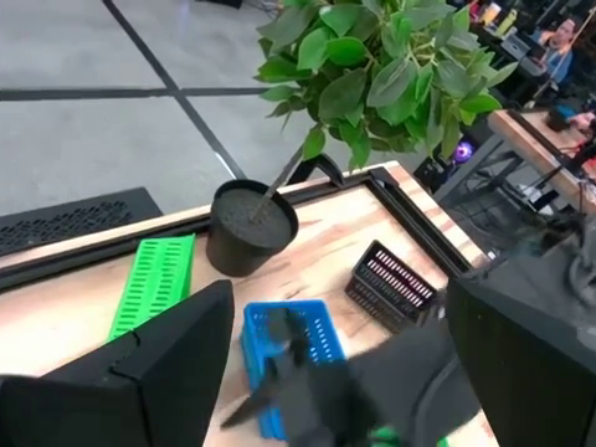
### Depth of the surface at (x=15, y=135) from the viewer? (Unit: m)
I'd say 1.615 m.

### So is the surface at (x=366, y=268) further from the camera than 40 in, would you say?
no

